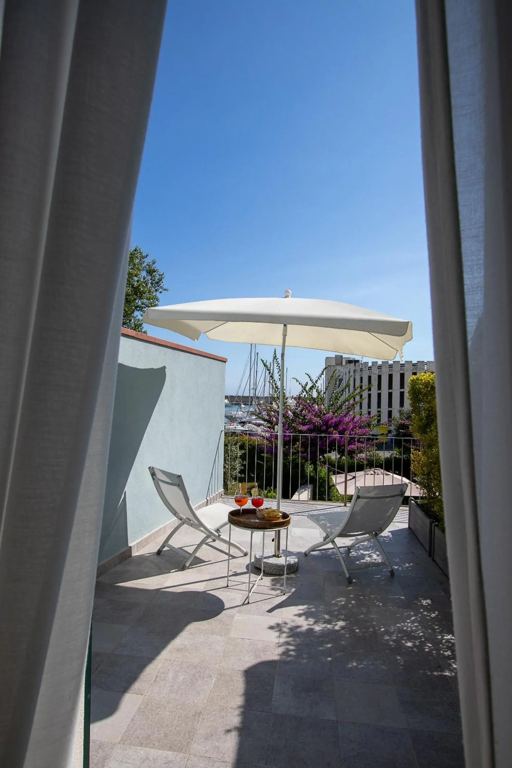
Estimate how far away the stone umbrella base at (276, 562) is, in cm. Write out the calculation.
Edges: (253, 566), (298, 563)
Physical size ≈ 39.9 cm
Size in the image = sqrt((298 - 253)^2 + (566 - 563)^2) = 45 px
Focal length ≈ 440 px
Distance = focal length * physical size / size in the image = 440 * 39.9 / 45 = 390.1 cm
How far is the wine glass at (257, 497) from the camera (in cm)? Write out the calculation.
Edges: (256, 485), (256, 509)
Physical size ≈ 19.7 cm
Size in the image = 509 - 485 = 24 px
Distance = focal length * physical size / size in the image = 440 * 19.7 / 24 = 361.2 cm
